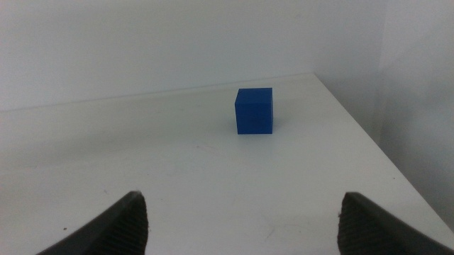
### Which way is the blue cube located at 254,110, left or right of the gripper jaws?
Right

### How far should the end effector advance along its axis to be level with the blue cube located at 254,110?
About 31.4 centimetres

